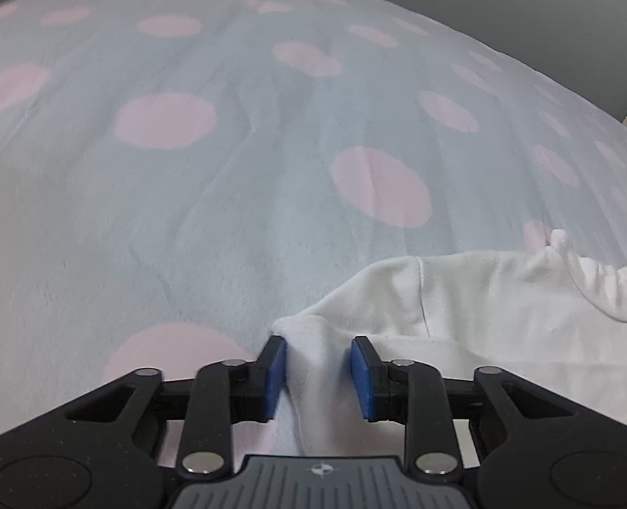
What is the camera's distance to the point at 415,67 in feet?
1.463

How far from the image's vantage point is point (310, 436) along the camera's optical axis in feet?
0.427

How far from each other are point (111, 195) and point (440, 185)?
0.714 ft

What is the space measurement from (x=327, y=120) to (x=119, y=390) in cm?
25.5

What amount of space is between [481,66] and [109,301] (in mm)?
655

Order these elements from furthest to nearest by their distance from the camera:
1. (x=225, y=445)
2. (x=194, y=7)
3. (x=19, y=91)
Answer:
1. (x=194, y=7)
2. (x=19, y=91)
3. (x=225, y=445)

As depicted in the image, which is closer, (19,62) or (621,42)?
(19,62)

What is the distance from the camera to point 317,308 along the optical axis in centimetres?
16.4

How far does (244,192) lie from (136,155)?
0.072 m

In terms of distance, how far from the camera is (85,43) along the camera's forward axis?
0.995 ft

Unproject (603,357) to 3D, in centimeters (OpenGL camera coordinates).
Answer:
(19.4, -6.9, -21.0)

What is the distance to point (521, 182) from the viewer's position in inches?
12.95

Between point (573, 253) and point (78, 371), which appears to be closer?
point (78, 371)

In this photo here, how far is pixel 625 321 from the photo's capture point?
0.240m

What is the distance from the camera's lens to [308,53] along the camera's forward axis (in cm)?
38.1

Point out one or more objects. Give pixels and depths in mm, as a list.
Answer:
- white garment (506, 323): 203 mm
- bed (159, 194): 203 mm

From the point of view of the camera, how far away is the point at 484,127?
384 mm

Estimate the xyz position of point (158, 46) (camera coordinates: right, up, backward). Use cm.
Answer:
(-14.6, 19.5, -32.0)
